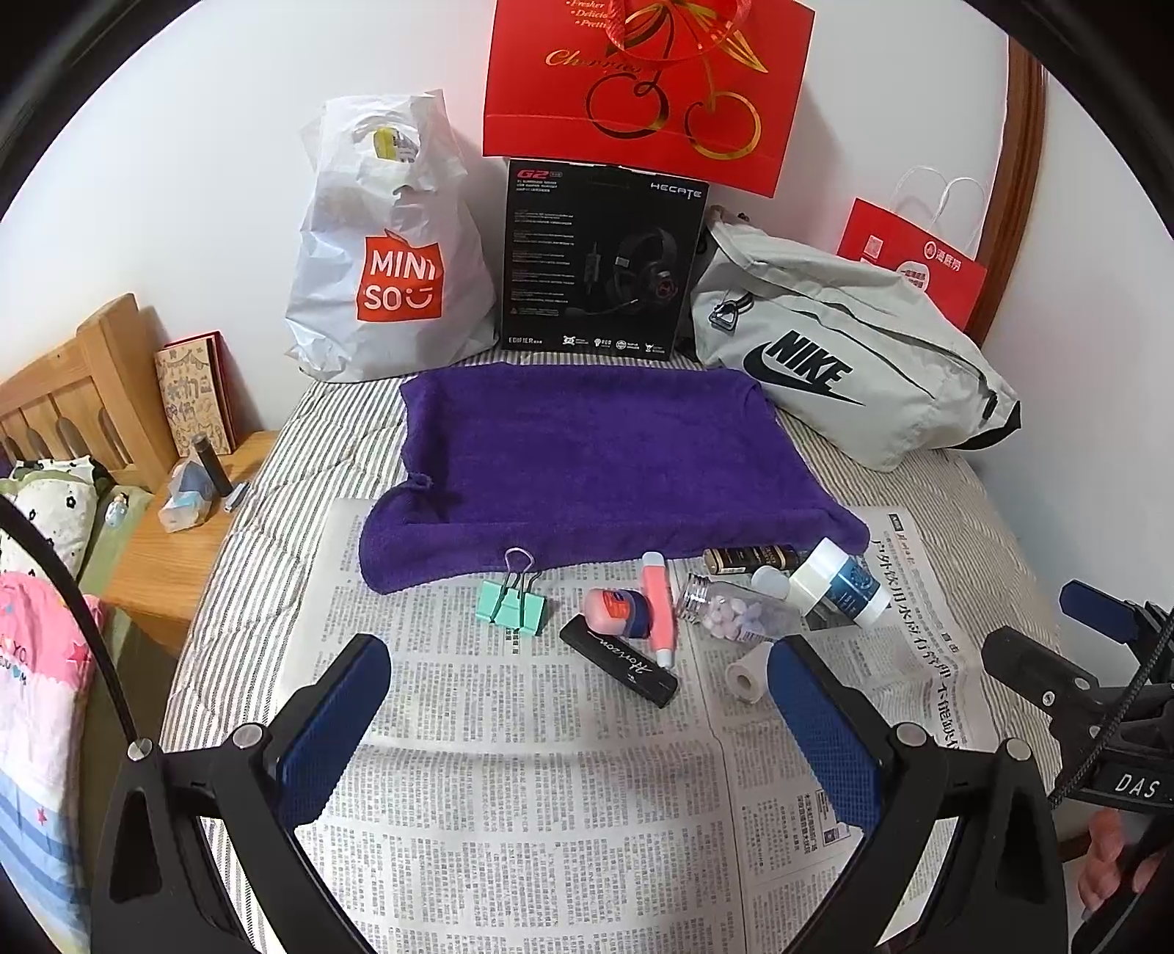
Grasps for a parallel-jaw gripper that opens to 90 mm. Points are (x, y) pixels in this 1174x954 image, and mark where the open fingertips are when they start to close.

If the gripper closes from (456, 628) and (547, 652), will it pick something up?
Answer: No

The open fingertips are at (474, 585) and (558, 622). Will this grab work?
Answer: Yes

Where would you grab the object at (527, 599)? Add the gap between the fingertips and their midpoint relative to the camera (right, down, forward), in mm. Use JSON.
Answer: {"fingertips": [[469, 602], [554, 614]], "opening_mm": 56, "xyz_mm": [-45, 64, 285]}

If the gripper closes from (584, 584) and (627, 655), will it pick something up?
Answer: Yes

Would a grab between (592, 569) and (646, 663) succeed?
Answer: Yes

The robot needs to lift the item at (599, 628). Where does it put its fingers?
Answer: [[592, 578], [598, 657]]

